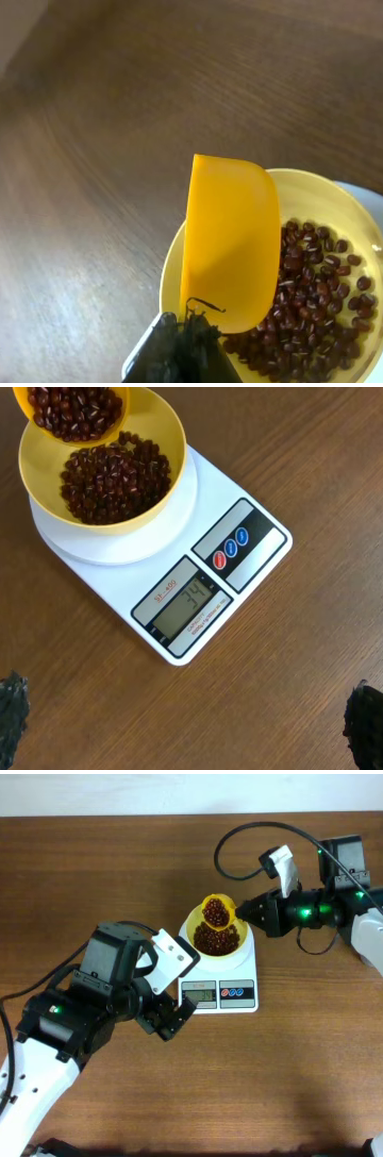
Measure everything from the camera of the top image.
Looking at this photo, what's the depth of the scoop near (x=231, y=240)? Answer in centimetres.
11.8 cm
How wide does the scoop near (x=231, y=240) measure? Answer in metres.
0.033 m
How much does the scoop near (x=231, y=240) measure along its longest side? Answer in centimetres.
6.0 cm
